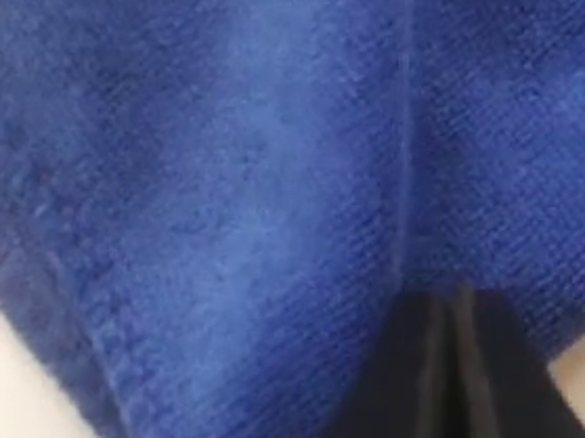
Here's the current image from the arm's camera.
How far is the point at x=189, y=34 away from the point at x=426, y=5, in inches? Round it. 1
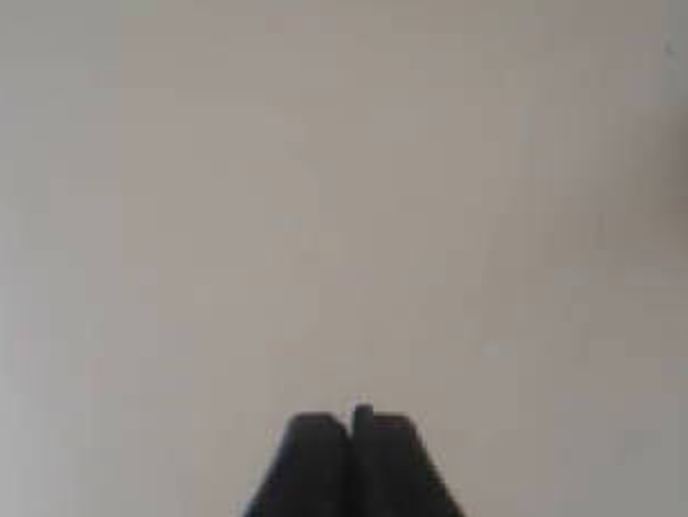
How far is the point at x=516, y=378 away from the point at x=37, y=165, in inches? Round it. 7
